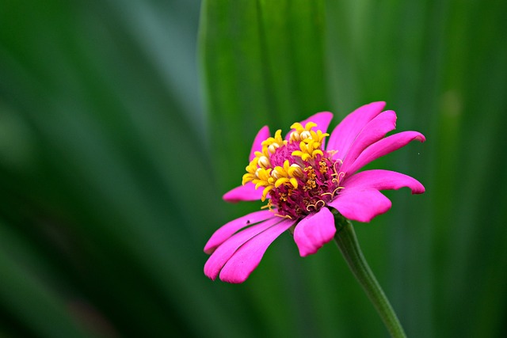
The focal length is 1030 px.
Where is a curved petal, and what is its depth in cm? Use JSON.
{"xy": [382, 150], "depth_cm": 19.7}
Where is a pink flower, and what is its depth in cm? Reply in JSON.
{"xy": [309, 186], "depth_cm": 21.1}
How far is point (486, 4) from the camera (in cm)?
25.5
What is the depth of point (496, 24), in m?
0.258
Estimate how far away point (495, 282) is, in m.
0.275
